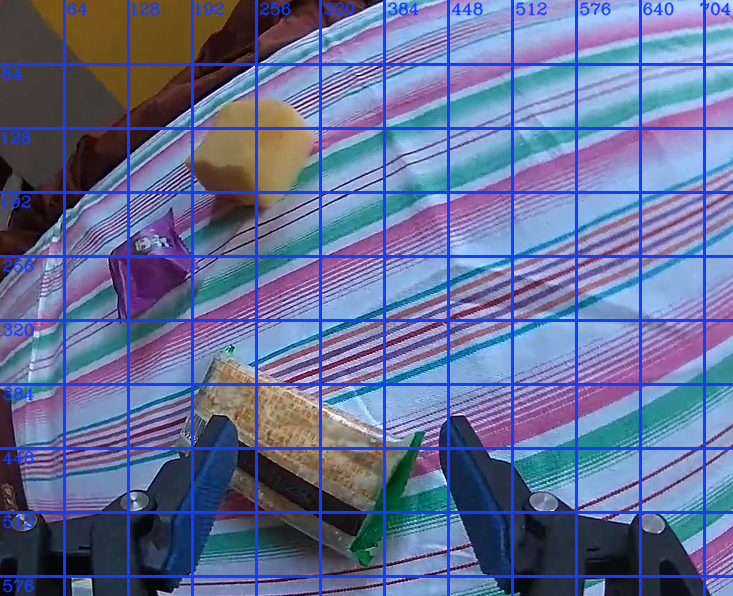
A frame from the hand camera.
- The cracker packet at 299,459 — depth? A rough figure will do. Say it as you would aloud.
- Fourteen centimetres
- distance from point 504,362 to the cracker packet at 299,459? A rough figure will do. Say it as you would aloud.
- Eight centimetres
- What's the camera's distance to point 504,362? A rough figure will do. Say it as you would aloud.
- Fourteen centimetres
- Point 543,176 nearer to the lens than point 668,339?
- No
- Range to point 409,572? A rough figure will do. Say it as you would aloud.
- Twelve centimetres
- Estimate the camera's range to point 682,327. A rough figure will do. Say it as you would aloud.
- Twelve centimetres
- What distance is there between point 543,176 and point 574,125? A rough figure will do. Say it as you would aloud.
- Four centimetres
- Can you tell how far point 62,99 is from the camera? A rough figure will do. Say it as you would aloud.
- Sixty-four centimetres
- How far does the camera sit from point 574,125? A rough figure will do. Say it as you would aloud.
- Sixteen centimetres
